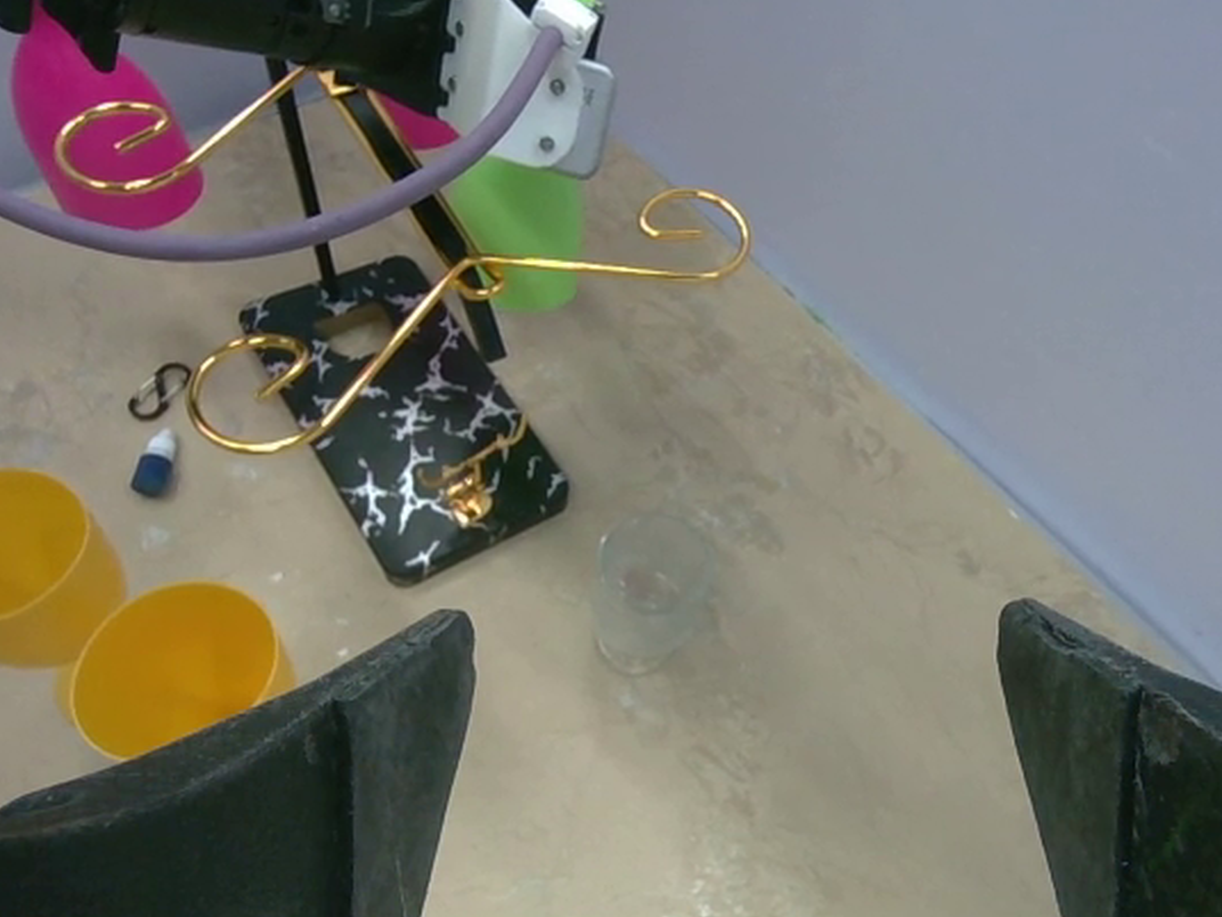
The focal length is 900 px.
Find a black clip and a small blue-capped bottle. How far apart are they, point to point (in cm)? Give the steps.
Black clip: pixel (158, 388), depth ≈ 63.7 cm
Small blue-capped bottle: pixel (158, 461), depth ≈ 59.5 cm
Gap across the image ≈ 6.2 cm
Depth gap = 63.7 − 59.5 = 4.2 cm
Distance = √(gap across the image² + depth gap²) = √(6.2² + 4.2²) = 7.5 cm
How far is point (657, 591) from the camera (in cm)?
63.9
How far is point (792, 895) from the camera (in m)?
0.553
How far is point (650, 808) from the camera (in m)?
0.562
